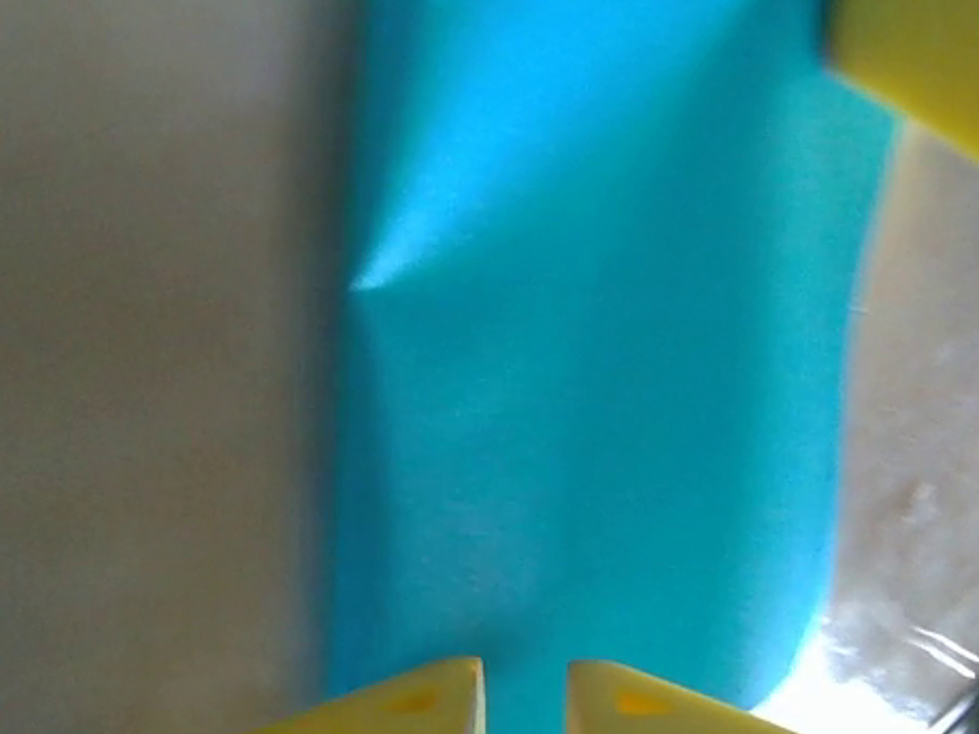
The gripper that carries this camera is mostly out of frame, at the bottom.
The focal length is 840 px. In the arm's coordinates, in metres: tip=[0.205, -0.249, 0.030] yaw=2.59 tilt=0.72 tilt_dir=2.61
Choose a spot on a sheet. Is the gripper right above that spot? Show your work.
Sheet: pixel (596, 367)
Where the gripper would land: (437, 623)
Gap right in the image ≈ 0.025 m
Gap up in the image ≈ 0.028 m
Image right, in the arm's axes = (cos(yaw), sin(yaw)) = (cos(2.59), sin(2.59)) = (-0.852, 0.524)
Image up, in the arm's axes = (-sin(yaw), cos(yaw)) = (-0.524, -0.852)
Move = gap right · image right + gap up · image up = 0.025 · (-0.852, 0.524) + 0.028 · (-0.524, -0.852) = (-0.036, -0.011) m
New position = tip + move = (0.205, -0.249) + (-0.036, -0.011) = (0.169, -0.260) m
Length of the move = √((-0.036)² + (-0.011)²) = 0.038 m
Lined up (within 0.02 m)? 0.038 ≥ 0.02, so no
